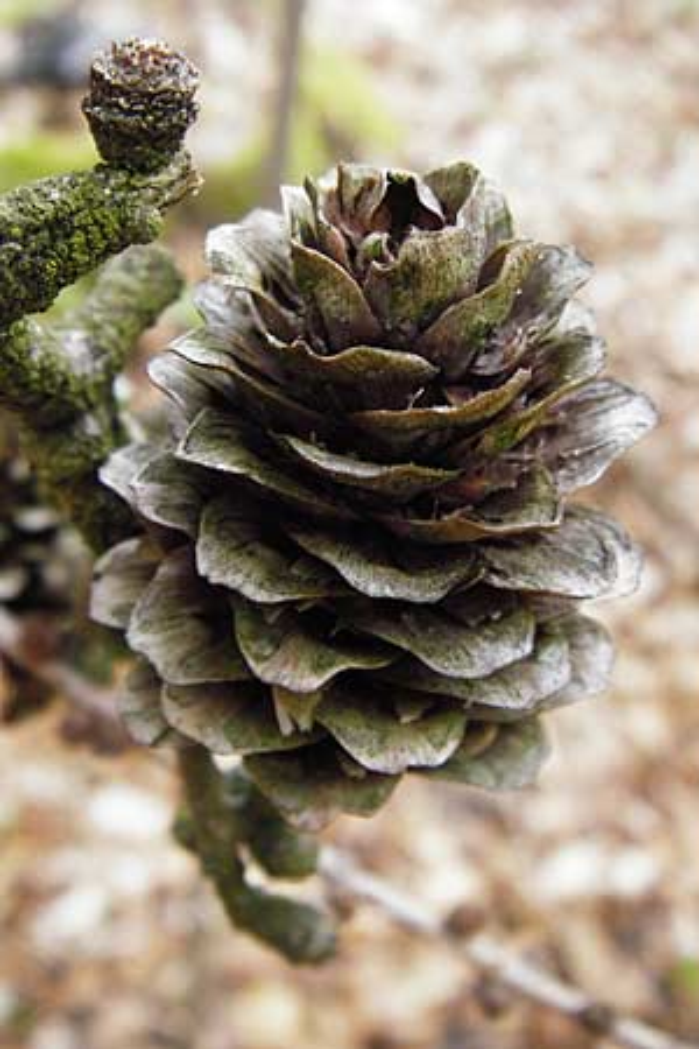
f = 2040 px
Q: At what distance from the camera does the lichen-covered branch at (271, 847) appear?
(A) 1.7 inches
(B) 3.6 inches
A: B
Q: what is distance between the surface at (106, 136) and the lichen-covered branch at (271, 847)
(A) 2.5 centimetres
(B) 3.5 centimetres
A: B
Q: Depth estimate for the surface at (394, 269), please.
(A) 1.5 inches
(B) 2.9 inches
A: B
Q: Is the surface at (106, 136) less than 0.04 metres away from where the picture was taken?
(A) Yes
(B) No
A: B
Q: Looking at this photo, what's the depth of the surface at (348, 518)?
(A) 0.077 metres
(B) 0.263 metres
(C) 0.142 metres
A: A
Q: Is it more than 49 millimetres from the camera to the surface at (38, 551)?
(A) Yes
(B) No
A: A
